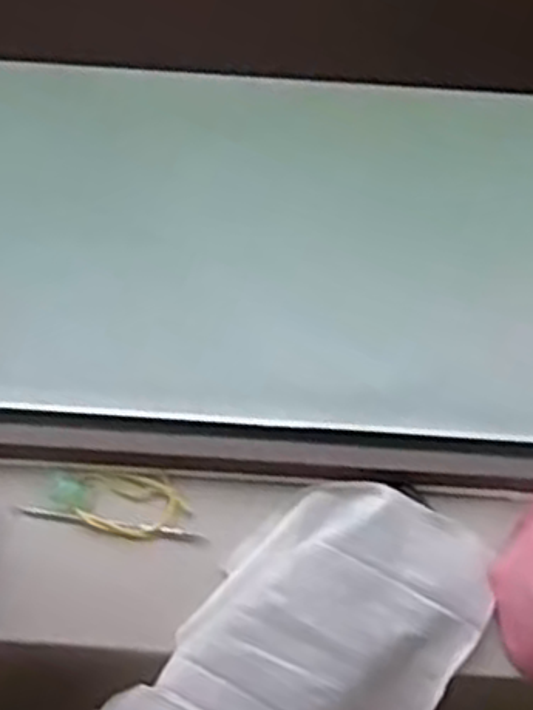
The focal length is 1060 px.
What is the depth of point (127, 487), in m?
0.60
